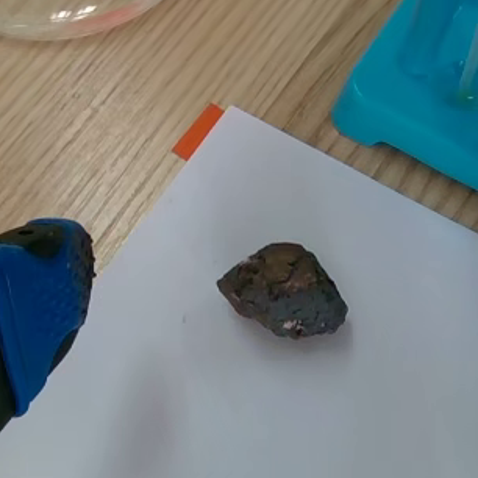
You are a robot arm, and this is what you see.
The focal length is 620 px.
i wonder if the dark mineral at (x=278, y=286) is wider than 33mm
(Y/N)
N
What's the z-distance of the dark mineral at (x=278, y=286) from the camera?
0.129m
